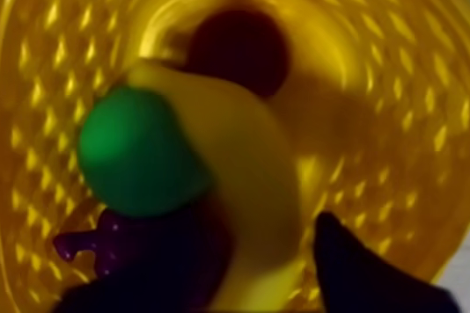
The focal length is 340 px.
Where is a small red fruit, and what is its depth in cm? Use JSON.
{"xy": [241, 47], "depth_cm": 15.8}
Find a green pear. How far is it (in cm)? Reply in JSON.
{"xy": [135, 154], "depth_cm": 12.2}
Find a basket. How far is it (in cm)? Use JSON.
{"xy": [421, 114], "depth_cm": 14.6}
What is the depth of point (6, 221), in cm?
9.9
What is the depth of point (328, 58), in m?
0.17
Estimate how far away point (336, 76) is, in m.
0.18
